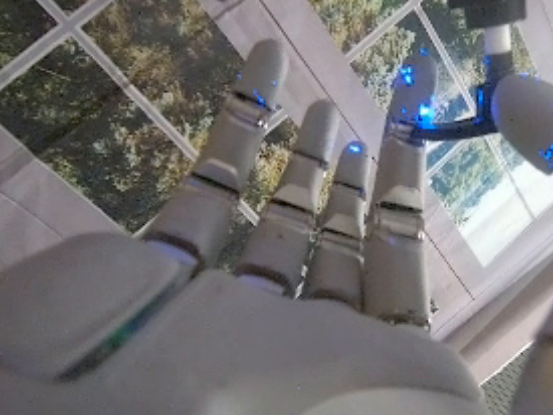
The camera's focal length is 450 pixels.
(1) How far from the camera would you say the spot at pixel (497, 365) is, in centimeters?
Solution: 72.7 cm
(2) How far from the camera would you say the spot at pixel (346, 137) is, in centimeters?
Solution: 59.5 cm
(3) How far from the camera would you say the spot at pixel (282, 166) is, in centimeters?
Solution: 60.1 cm
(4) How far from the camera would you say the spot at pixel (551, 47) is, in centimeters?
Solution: 58.0 cm
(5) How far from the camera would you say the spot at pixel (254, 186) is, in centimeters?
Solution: 60.6 cm
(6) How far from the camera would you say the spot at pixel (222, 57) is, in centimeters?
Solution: 55.1 cm
